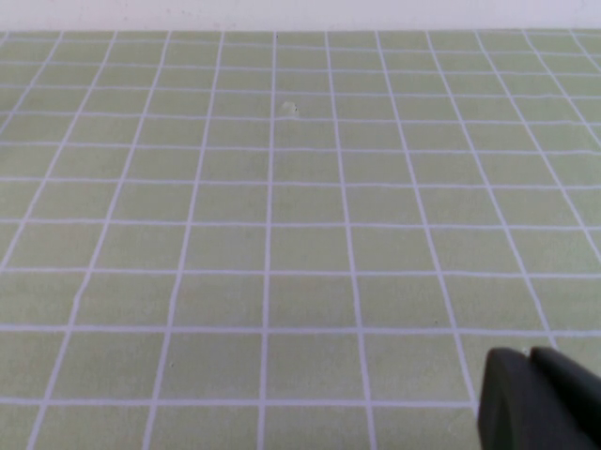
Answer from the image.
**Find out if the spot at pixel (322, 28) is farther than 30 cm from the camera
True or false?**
True.

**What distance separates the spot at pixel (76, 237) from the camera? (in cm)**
36.4 cm.

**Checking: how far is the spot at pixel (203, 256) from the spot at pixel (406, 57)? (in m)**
0.321 m.

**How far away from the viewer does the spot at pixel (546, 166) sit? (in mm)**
443 mm.

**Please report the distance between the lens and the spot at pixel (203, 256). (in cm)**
35.7 cm.

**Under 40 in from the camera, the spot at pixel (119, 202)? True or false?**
True.

